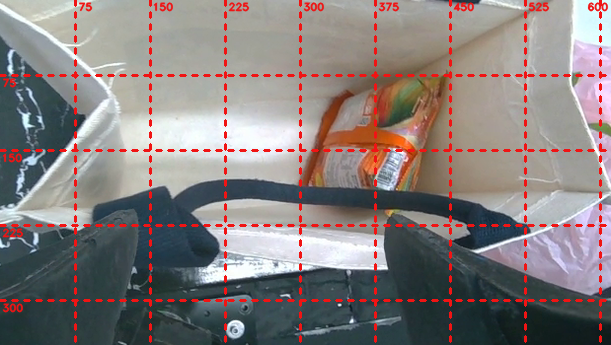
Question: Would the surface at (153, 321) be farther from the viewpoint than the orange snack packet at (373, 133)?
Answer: No.

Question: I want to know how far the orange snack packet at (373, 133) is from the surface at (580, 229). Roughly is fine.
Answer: Around 0.17 m.

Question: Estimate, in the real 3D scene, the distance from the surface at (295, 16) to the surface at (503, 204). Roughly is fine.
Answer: Around 0.19 m.

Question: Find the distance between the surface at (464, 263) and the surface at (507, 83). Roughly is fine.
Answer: Around 0.25 m.

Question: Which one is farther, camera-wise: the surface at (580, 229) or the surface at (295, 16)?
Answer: The surface at (580, 229).

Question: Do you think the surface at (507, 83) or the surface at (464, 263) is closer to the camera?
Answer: The surface at (464, 263).

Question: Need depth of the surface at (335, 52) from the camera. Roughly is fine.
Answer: Around 0.36 m.

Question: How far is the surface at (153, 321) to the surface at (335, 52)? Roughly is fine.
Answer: Around 0.26 m.

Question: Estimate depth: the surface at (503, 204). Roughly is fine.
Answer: Around 0.30 m.

